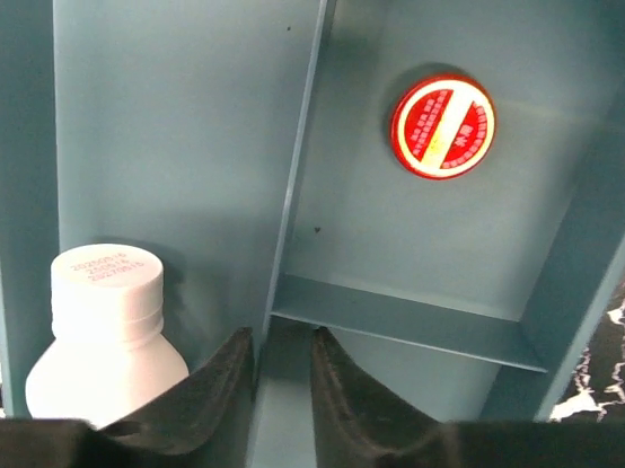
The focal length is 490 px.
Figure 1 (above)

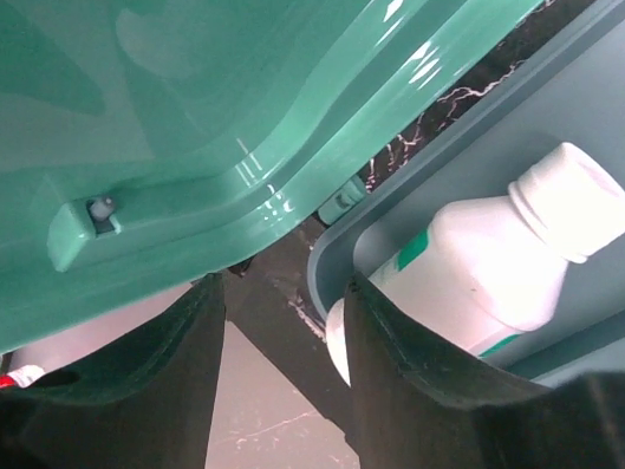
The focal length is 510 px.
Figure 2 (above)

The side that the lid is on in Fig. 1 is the left.
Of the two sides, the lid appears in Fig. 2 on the right.
